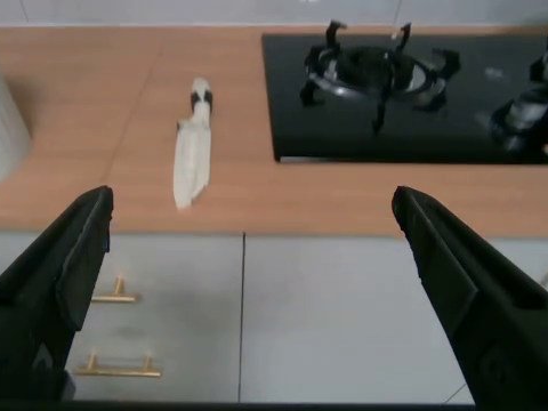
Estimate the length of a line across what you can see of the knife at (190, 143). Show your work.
Physical size: about 4.2 cm
Endpoints: (176, 143), (211, 144)
Size in the image = sqrt((211 - 176)^2 + (144 - 143)^2) = 35 px
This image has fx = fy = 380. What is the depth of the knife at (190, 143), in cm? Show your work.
Depth = focal length * physical size / size in the image = 380 * 4.2 / 35 = 45.6 cm
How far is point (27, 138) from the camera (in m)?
0.455
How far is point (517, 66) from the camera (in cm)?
62.2
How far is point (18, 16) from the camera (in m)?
0.813
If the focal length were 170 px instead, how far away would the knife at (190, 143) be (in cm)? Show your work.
Depth = focal length * physical size / size in the image = 170 * 4.2 / 35 = 20.4 cm
